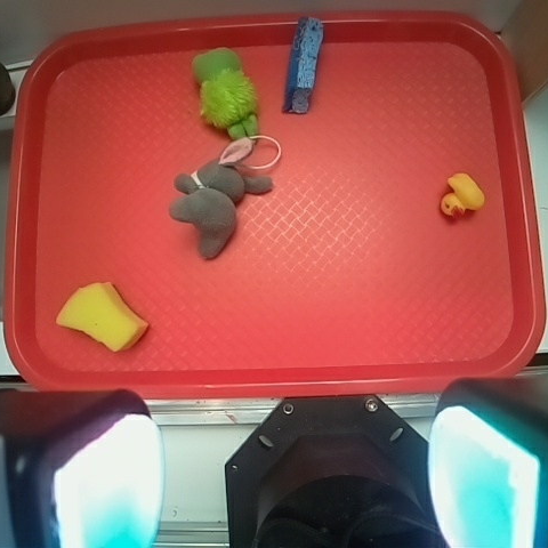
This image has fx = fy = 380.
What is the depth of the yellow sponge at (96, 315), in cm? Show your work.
Real size ~ 5.8 cm
Endpoints: (74, 293), (128, 347)
Size in pixels = sqrt((128 - 74)**2 + (347 - 293)**2) = 76 px
Distance from the camera = focal length * real size / size in pixels = 380 * 5.8 / 76 = 29.0 cm
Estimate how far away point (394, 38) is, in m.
0.31
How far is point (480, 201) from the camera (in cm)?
28.7
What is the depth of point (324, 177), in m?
0.30
